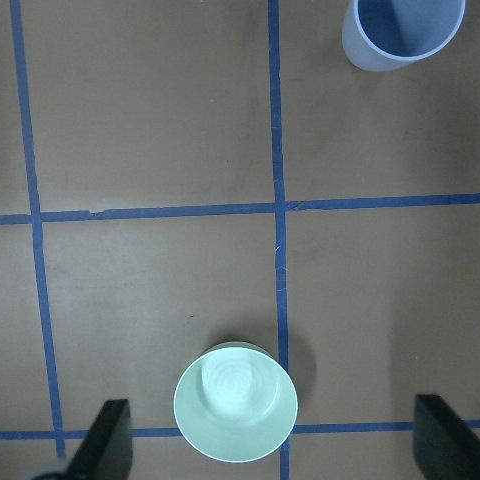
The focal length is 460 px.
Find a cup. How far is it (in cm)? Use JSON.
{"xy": [236, 397], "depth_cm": 48.9}
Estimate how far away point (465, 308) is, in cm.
46.8
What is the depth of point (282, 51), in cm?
43.3
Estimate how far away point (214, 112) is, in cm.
44.4
